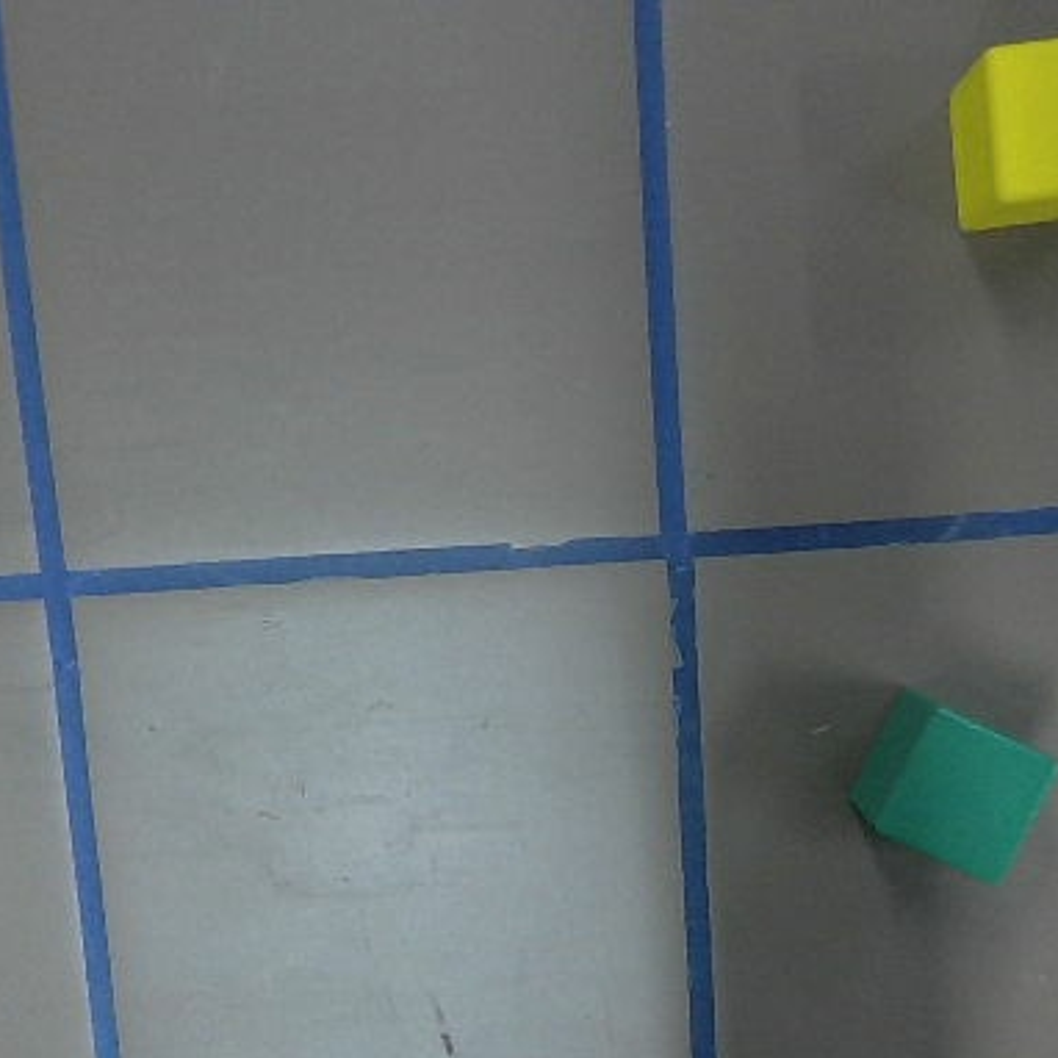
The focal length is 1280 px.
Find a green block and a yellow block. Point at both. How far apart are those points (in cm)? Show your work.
Green block: pixel (948, 787), depth ≈ 44.6 cm
Yellow block: pixel (1045, 112), depth ≈ 41.6 cm
Offset across the image ≈ 22.3 cm
Depth offset = 44.6 − 41.6 = 3.0 cm
Straight-line distance = √(offset across the image² + depth offset²) = √(22.3² + 3.0²) = 22.5 cm
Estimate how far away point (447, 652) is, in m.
0.497
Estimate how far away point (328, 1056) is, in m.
0.523
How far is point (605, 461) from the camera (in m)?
0.485
